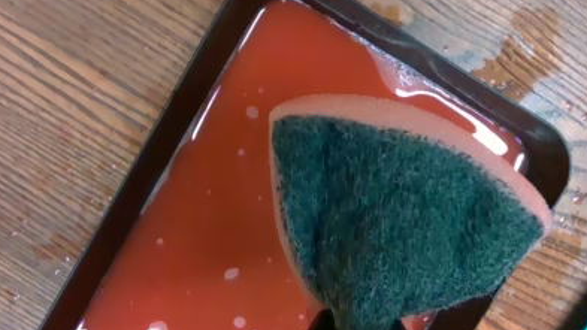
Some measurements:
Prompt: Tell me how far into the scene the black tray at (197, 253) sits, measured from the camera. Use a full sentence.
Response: The scene depth at the black tray at (197, 253) is 28.0 centimeters.

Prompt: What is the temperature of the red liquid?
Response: The photo can't show how warm or cold the liquid is.

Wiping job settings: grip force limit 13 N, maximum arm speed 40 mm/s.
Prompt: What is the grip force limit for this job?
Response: The grip force limit is 13 N.

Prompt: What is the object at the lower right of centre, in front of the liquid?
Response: A green and pink sponge

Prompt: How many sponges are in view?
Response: One

